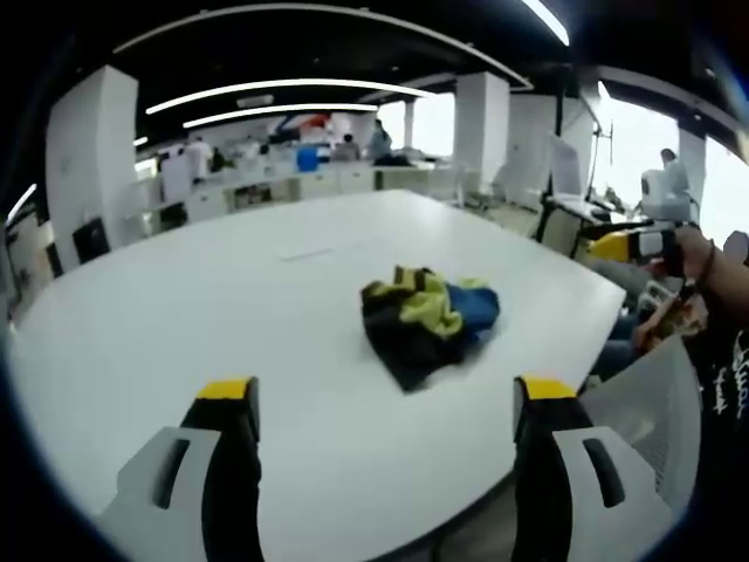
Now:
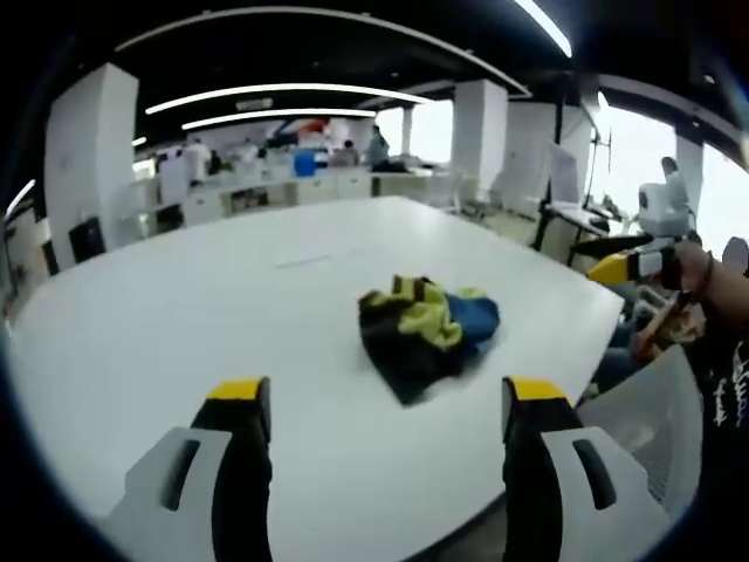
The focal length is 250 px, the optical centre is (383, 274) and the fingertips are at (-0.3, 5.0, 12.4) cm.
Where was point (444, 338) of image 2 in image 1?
[444, 327]
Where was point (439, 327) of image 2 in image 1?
[439, 316]
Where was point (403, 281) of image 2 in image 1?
[404, 272]
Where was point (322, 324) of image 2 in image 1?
[324, 318]
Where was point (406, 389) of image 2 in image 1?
[408, 376]
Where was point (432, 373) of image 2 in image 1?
[433, 362]
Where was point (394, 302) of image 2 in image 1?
[396, 292]
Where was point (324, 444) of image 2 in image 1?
[326, 431]
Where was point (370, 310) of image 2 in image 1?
[372, 300]
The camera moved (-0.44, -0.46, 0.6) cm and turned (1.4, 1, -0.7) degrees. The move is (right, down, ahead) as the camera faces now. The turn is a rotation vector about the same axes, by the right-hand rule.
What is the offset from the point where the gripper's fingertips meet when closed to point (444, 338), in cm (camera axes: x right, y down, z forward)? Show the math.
Match in image 1: (444, 327)
Lens distortion: small
With the camera's turn undone = (444, 327) rotated by (-1.4, -1, 0.7) degrees = (439, 334)
Disparity in x = 439 − 444 = -5 px, too small to triangulate
Estimated depth ≈ 30.8 cm
Right of the camera ≈ 7.8 cm
Down from the camera ≈ 8.3 cm
Offset = (right, down, depth) − fingertips = (7.8, 8.3, 30.8) − (-0.3, 5.0, 12.4) = (8.1, 3.3, 18.4) cm
Would closing now pinch that exact spot? no
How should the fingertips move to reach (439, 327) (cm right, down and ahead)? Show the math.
Match in image 1: (439, 316)
Lens distortion: small
With the camera's turn undone = (439, 316) rotated by (-1.4, -1, 0.7) degrees = (434, 323)
Disparity in x = 434 − 439 = -5 px, too small to triangulate
Estimated depth ≈ 30.9 cm
Right of the camera ≈ 7.1 cm
Down from the camera ≈ 6.7 cm
Offset = (right, down, depth) − fingertips = (7.1, 6.7, 30.9) − (-0.3, 5.0, 12.4) = (7.4, 1.7, 18.5) cm
Would closing now pinch that exact spot? no
